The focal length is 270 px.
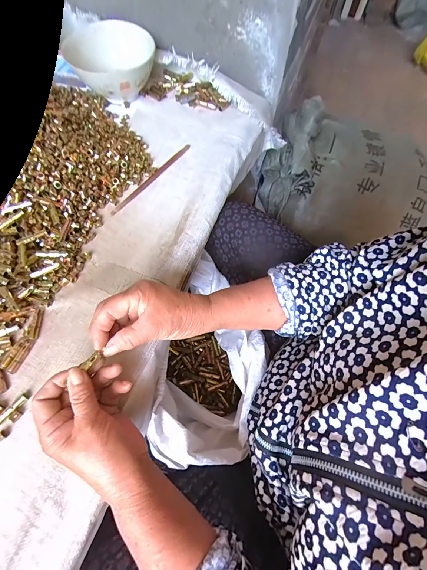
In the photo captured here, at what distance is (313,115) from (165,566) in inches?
33.19

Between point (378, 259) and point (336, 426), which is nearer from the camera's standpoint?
point (336, 426)

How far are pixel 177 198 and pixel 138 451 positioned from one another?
0.339 metres

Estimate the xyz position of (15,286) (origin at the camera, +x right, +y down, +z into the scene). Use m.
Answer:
(-0.259, 0.002, 0.354)

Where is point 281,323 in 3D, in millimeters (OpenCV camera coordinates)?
(81, 45, 320)

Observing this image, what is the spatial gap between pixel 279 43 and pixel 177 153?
9.60 inches

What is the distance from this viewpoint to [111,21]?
479mm

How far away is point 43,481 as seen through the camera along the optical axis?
0.917 feet

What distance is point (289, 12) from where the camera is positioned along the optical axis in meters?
0.398

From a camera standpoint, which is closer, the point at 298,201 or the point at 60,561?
the point at 60,561

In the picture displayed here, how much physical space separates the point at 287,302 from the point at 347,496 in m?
0.174

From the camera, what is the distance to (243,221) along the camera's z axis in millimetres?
421

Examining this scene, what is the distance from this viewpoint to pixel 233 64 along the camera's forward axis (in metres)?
0.496

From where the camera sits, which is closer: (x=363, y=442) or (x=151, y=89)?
(x=363, y=442)

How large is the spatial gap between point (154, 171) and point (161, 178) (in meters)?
0.017

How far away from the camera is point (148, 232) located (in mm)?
411

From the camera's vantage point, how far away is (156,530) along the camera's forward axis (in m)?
0.224

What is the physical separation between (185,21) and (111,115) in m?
0.199

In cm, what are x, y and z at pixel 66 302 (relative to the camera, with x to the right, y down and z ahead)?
(-19.7, 2.3, 36.3)

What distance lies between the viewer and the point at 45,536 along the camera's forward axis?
26.2 cm

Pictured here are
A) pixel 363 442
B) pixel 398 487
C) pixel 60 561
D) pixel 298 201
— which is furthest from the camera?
pixel 298 201

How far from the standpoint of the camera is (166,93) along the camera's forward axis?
517 mm

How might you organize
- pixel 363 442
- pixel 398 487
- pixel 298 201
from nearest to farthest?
1. pixel 398 487
2. pixel 363 442
3. pixel 298 201
